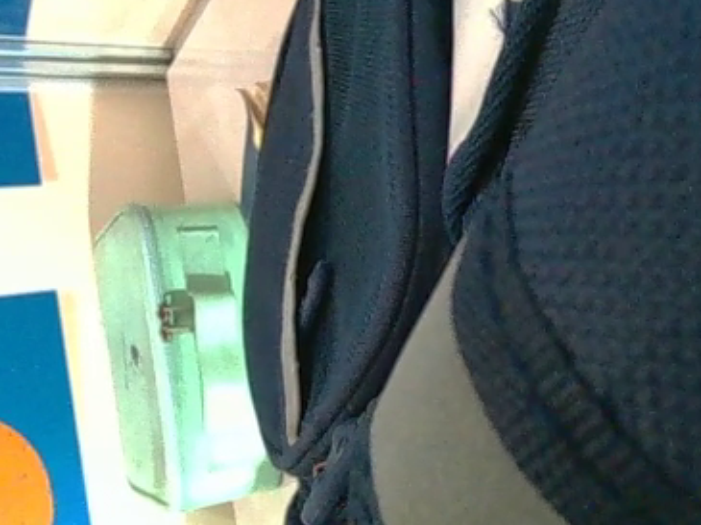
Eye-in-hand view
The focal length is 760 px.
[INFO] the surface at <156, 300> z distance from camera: 59 cm
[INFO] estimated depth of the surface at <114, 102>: 84 cm
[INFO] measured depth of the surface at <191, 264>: 61 cm
